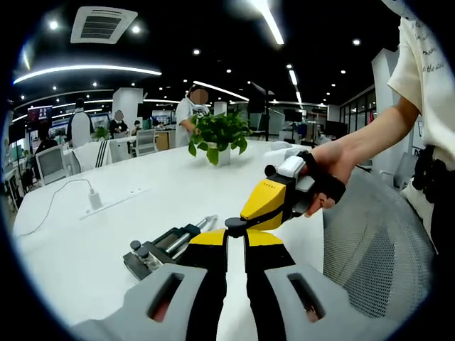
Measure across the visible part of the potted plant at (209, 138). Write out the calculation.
Physical size ≈ 28.3 cm
Edges: (190, 138), (244, 138)
Apparent size = 244 - 190 = 54 px
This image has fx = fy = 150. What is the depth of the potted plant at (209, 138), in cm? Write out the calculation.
Depth = focal length * physical size / apparent size = 150 * 28.3 / 54 = 78.6 cm
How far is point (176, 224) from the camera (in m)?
0.32
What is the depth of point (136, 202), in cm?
39.7
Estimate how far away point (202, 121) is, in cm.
75.0
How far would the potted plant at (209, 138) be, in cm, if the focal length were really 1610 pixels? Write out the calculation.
Depth = focal length * physical size / apparent size = 1610 * 28.3 / 54 = 843.8 cm
